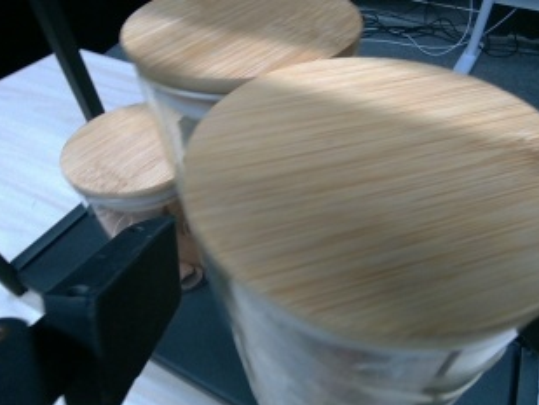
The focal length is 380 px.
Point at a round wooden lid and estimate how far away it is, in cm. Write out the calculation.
Position in the image: (199, 44)
Edge pixels: (122, 47), (354, 47)
Size in pixels = 354 - 122 = 232 px
Physical size: about 5.9 cm
Depth = focal length * physical size / size in pixels = 380 * 5.9 / 232 = 9.7 cm
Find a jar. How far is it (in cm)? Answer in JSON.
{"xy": [115, 168], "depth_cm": 16.2}
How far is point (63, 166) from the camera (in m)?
0.163
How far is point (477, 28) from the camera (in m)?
1.601
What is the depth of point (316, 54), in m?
0.092
